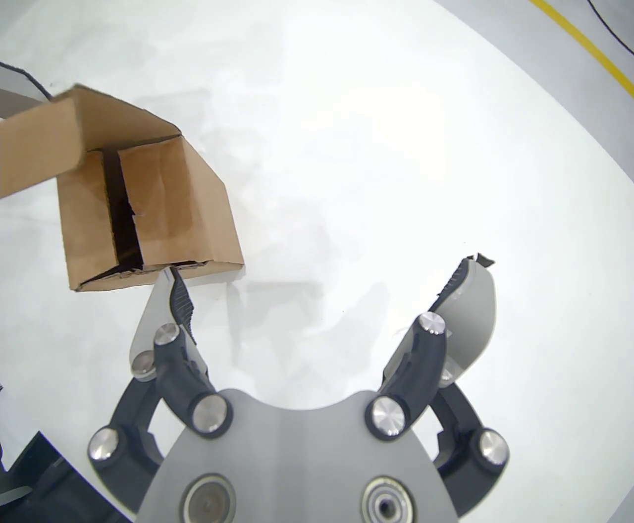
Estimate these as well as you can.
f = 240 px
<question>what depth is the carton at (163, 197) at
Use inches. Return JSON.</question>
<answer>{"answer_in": 5.1}</answer>
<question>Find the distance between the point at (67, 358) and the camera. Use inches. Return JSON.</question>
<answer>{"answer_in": 8.1}</answer>
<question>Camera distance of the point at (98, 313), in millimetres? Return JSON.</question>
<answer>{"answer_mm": 210}</answer>
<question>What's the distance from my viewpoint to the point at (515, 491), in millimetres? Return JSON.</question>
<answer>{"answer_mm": 201}</answer>
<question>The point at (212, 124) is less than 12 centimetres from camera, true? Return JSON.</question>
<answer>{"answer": false}</answer>
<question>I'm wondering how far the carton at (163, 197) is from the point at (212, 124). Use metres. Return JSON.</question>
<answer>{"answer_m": 0.131}</answer>
